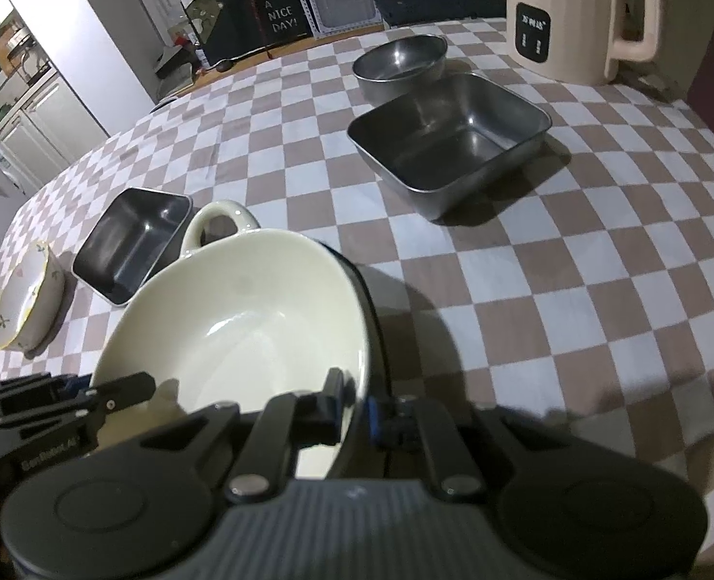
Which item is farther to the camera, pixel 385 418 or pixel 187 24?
pixel 187 24

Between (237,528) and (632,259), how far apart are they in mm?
270

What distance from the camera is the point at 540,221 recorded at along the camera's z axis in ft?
0.748

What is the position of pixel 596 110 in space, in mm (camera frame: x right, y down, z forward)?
(244, -185, 271)

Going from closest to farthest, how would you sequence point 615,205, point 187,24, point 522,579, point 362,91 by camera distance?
point 522,579
point 615,205
point 362,91
point 187,24

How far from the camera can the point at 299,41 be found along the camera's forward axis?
5.367ft

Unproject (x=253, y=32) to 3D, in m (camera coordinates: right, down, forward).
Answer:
(-0.574, -1.438, 1.550)

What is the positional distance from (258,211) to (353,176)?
8.6cm

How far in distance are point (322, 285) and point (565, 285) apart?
0.153 meters

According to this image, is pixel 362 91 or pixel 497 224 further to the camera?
pixel 362 91

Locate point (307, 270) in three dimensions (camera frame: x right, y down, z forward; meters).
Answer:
(-0.024, -0.009, 0.174)

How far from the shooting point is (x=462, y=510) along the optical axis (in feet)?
0.156

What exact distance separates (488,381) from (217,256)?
0.558 ft

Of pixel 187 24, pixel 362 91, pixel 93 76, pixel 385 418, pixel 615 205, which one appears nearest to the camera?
pixel 385 418

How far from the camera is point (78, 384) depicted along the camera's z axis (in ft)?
0.540

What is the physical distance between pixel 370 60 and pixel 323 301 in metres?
0.290

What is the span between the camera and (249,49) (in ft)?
5.382

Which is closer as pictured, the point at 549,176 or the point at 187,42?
the point at 549,176

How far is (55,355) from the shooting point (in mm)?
281

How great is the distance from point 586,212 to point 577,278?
61mm

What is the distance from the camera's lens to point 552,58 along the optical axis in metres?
0.286

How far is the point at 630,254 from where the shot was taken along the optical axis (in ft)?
0.654

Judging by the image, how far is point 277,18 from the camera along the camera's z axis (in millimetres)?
1497
